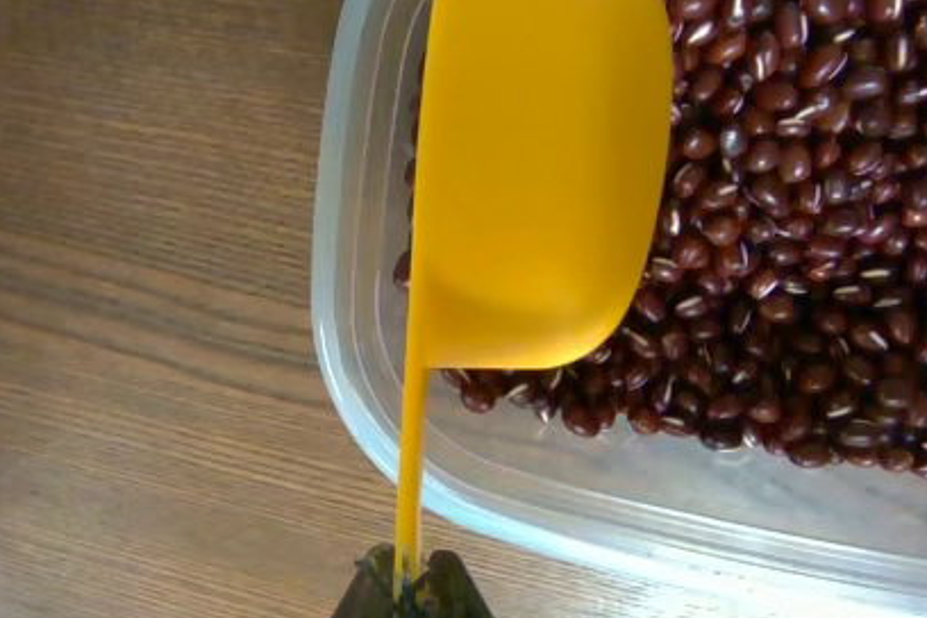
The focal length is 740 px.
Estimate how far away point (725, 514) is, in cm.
19.5
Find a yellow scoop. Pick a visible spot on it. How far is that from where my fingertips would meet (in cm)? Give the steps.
Where the fingertips would meet: at (421, 585), depth ≈ 9.5 cm
Yellow scoop: at (548, 62), depth ≈ 9.2 cm
Ahead = object depth - fingertip depth = 9.2 - 9.5 = -0.3 cm
Right of the fingertips ≈ 1.6 cm
Down from the fingertips ≈ -6.6 cm
Distance = √(ahead² + right² + down²) = √((-0.3)² + 1.6² + (-6.6)²) = 6.8 cm
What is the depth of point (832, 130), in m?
0.137
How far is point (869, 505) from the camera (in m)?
0.187
